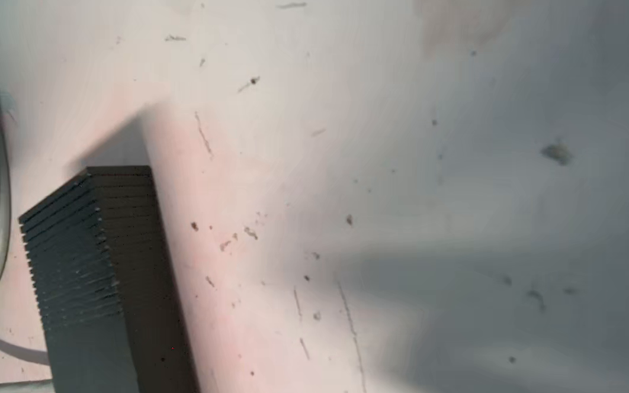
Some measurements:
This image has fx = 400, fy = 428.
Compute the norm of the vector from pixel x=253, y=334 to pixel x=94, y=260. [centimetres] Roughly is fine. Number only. 6
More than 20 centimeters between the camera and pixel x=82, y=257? no
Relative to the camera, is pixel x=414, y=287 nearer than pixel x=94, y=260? yes
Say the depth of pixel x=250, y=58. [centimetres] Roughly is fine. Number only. 13
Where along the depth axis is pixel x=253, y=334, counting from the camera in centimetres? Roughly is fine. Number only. 13
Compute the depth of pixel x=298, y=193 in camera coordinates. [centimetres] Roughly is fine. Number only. 12
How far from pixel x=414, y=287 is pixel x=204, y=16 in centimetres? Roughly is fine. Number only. 11
